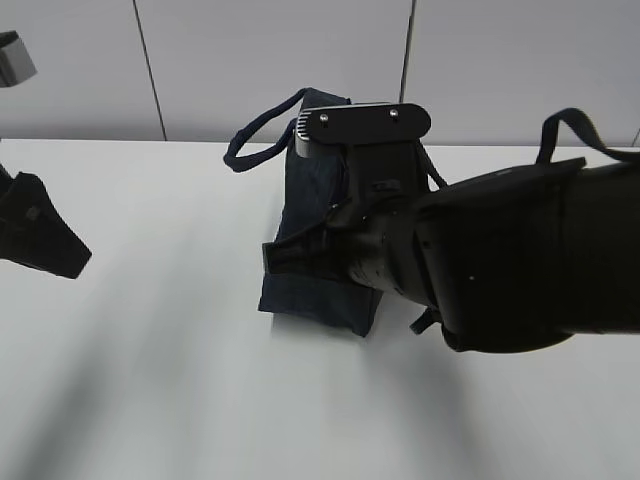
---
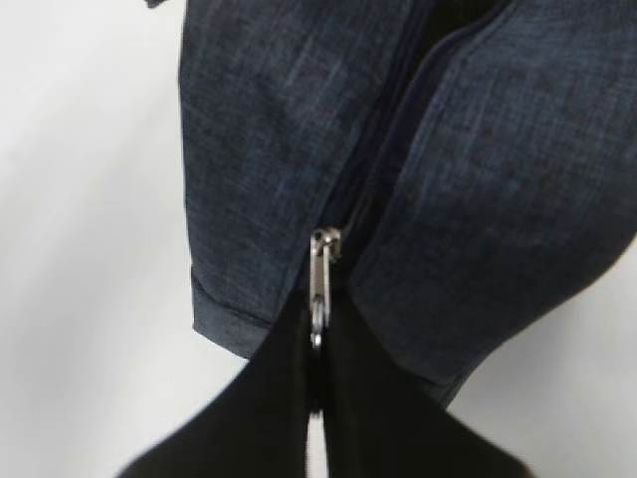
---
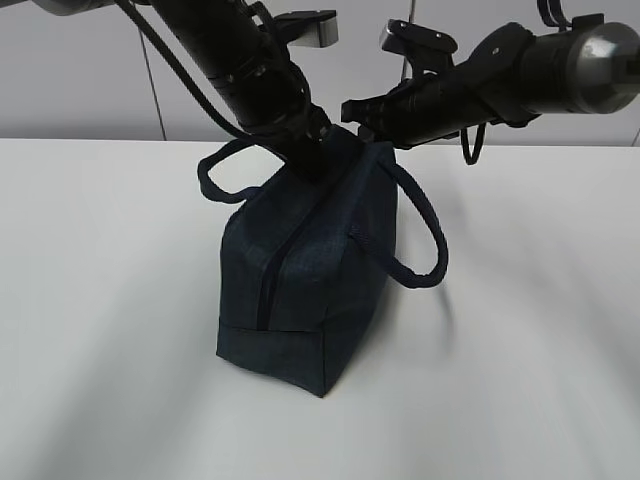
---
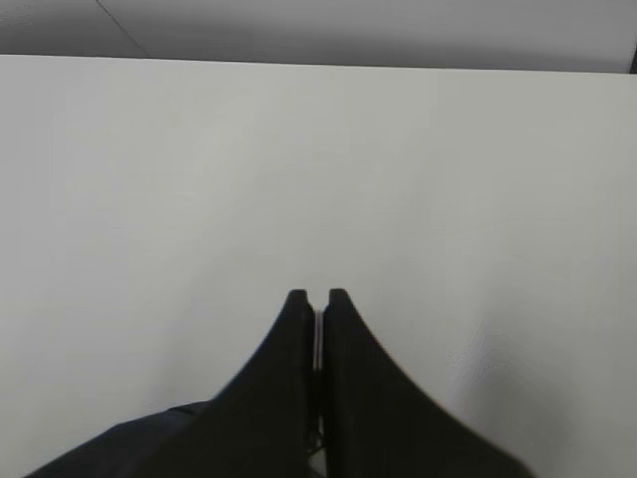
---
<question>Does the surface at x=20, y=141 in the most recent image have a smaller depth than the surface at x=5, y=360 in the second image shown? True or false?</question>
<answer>false</answer>
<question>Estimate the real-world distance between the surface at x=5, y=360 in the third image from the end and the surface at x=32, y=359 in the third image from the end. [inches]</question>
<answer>0.7 inches</answer>
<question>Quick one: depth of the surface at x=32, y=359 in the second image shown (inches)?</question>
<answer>11.4 inches</answer>
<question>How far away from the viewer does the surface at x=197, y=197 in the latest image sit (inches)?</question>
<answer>12.4 inches</answer>
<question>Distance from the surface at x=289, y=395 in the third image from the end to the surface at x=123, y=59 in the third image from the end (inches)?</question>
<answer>15.3 inches</answer>
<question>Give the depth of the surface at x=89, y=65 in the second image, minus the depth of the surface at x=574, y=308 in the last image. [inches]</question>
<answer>7.0 inches</answer>
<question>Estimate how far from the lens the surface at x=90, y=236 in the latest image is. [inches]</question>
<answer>13.1 inches</answer>
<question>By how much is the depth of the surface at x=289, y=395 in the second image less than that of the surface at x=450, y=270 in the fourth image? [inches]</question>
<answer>6.6 inches</answer>
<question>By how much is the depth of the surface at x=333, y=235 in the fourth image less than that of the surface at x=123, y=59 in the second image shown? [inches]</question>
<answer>4.9 inches</answer>
